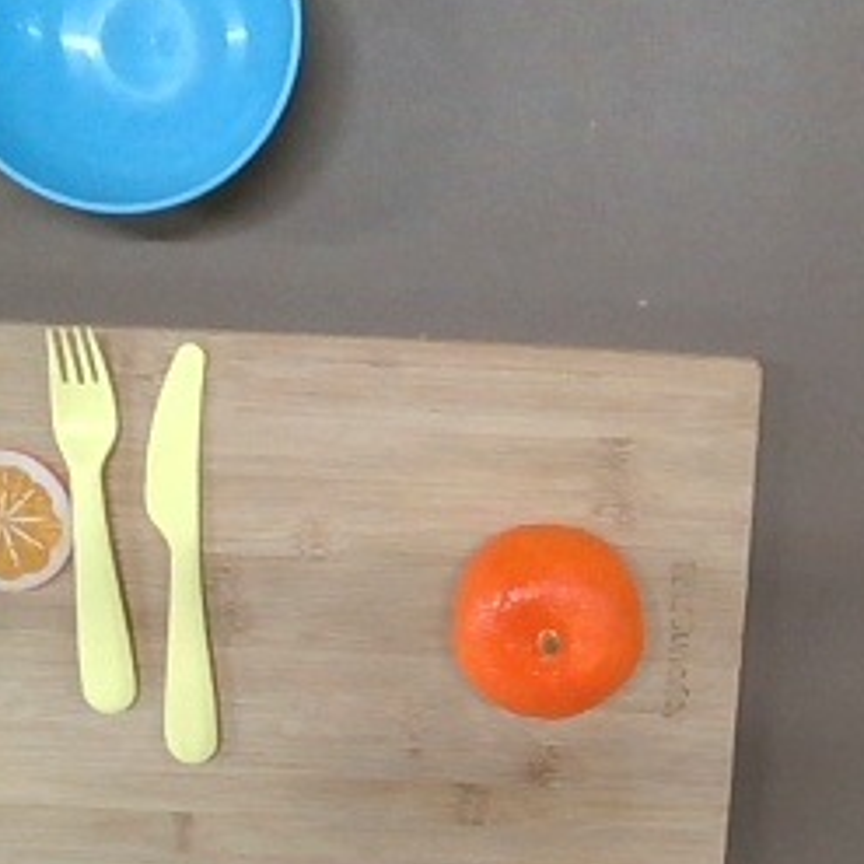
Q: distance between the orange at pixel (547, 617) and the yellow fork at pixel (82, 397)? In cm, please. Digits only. 20.7
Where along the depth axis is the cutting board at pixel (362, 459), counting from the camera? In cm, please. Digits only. 54.7
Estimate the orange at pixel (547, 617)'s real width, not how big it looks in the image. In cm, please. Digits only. 7.1
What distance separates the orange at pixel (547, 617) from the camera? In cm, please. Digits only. 49.9
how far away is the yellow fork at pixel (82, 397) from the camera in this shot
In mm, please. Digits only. 537
